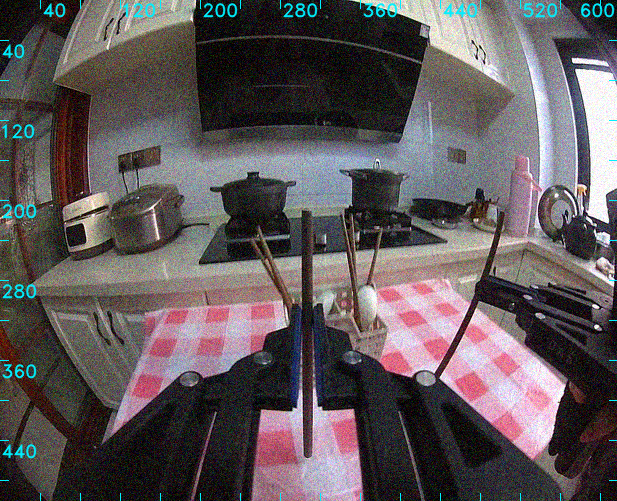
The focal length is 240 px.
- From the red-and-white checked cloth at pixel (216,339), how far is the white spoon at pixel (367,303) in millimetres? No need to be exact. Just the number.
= 321
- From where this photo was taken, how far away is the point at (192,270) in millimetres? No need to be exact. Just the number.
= 555
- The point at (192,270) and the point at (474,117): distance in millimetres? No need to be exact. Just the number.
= 1801
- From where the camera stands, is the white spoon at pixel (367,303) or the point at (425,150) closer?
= white spoon at pixel (367,303)
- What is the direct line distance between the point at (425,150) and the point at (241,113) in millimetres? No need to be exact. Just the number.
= 996
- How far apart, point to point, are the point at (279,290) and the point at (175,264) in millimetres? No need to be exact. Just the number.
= 436
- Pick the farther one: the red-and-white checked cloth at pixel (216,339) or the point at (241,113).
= point at (241,113)
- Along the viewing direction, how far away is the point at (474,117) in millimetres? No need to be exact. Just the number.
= 1110
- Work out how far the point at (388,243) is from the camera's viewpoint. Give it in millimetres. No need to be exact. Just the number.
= 722
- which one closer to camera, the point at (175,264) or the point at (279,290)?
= point at (279,290)
